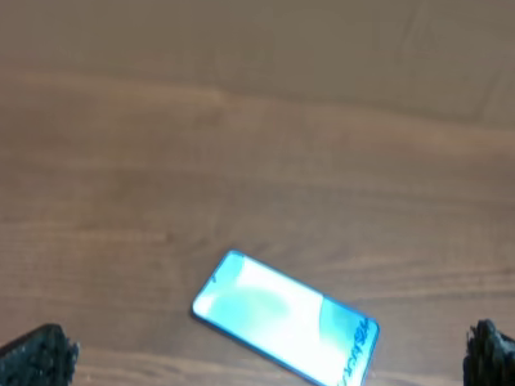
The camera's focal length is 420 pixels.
If I'm looking through this camera, how far away is the phone? Answer: 373 mm.
What's the grasp width for the phone? Answer: 74 mm.
Length of the phone (longest side)? Answer: 158 mm.
